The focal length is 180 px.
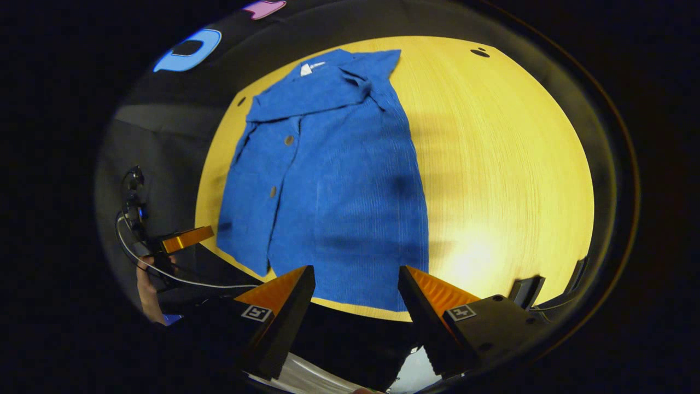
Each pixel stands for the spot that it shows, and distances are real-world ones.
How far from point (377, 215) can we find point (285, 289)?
0.138 m

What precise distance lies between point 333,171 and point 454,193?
0.161 meters

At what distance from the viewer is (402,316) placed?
0.175 m

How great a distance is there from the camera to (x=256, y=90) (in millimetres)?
476

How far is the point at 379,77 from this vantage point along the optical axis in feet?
0.765

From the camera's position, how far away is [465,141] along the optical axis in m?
0.180

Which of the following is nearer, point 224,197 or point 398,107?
point 398,107

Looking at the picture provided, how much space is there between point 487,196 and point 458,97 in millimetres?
183

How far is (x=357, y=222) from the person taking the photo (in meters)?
0.212

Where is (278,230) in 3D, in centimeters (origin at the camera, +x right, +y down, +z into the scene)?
(-11.8, 5.4, 26.5)

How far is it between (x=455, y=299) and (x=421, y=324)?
2.7cm

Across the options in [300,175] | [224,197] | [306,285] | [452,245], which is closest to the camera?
[306,285]

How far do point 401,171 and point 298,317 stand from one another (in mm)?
192

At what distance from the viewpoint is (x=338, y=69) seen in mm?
287

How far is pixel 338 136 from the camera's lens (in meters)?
0.247

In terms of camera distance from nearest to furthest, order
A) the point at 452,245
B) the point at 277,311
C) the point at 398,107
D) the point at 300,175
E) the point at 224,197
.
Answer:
the point at 277,311 < the point at 452,245 < the point at 398,107 < the point at 300,175 < the point at 224,197

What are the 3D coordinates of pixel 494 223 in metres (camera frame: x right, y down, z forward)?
(0.166, 0.029, 0.151)

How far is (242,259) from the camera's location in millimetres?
300

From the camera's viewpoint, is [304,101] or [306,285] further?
[304,101]

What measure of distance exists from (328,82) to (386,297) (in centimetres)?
44.1

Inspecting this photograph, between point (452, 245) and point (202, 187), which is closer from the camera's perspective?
point (452, 245)

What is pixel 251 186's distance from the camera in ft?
1.077

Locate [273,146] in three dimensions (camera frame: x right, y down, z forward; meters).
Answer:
(-0.157, -0.125, 0.311)
